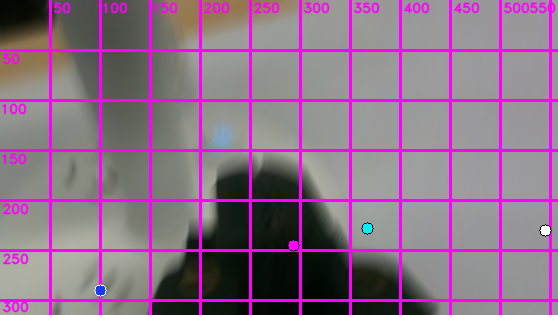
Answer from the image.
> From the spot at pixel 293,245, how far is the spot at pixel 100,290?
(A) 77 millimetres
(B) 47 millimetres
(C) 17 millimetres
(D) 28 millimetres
A
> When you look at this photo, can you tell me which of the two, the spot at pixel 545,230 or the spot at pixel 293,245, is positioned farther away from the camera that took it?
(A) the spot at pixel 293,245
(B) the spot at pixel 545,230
B
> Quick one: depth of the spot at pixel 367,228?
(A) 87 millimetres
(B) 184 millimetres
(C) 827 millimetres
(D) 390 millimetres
B
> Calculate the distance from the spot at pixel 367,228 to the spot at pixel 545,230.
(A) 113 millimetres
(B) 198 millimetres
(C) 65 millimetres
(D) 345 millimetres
C
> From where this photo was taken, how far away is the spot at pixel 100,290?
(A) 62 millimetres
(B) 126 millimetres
B
